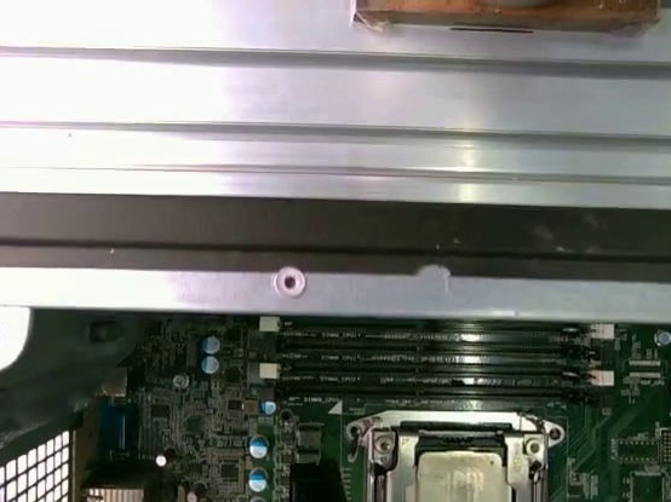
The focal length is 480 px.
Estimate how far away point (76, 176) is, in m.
0.256
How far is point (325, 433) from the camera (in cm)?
22.3
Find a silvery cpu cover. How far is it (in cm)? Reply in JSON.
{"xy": [453, 426], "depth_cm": 22.1}
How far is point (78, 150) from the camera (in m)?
0.255
